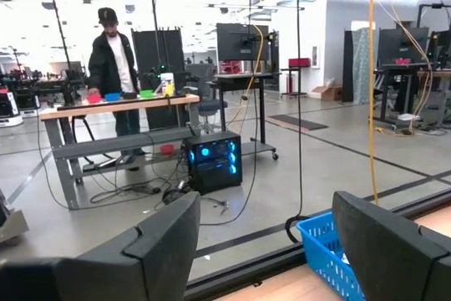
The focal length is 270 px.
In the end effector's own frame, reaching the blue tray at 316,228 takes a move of 85 millimeters to the right, 148 millimeters down and 187 millimeters forward.
